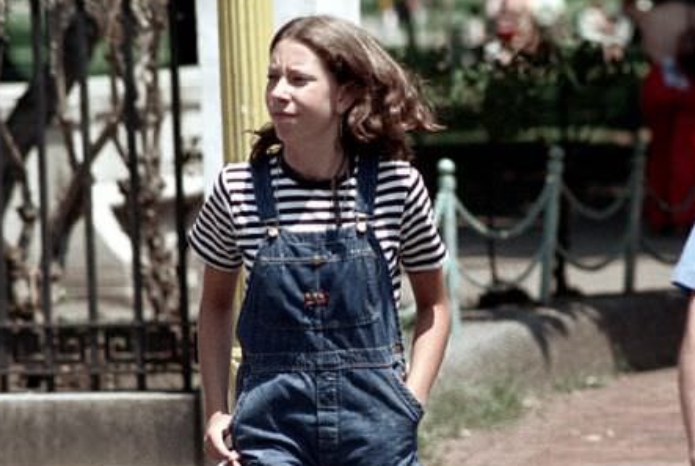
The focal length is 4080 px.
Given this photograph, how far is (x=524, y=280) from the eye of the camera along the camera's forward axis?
21734mm

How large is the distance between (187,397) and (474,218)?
4.57 m

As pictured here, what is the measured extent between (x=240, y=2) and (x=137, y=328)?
4.94 m

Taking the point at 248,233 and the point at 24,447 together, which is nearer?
the point at 248,233

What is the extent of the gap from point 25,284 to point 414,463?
32.2 ft

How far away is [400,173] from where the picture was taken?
8.63 m

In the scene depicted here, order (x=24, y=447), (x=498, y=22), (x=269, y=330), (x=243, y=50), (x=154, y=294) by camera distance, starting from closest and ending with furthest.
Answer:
(x=269, y=330) → (x=243, y=50) → (x=24, y=447) → (x=154, y=294) → (x=498, y=22)

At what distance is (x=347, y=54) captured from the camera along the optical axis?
27.7 ft

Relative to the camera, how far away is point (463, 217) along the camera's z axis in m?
19.8

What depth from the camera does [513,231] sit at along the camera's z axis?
2021 centimetres

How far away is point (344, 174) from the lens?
28.0 feet

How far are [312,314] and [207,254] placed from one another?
395 millimetres

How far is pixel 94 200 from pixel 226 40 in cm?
1307

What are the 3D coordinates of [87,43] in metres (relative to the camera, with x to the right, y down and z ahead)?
(-1.14, -0.83, 17.85)

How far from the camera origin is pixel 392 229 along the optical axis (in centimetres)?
861

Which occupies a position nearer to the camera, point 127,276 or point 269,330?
point 269,330

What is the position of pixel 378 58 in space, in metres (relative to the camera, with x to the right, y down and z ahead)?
(0.07, -0.36, 8.52)

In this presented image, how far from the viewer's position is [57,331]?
16654 millimetres

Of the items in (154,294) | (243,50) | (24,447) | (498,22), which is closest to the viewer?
(243,50)

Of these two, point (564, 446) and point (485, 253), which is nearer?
point (564, 446)

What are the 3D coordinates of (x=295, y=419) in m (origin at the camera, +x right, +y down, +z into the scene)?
(-0.11, 0.38, 8.31)

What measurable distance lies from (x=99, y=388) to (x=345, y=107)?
330 inches

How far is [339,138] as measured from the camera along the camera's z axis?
28.0 feet
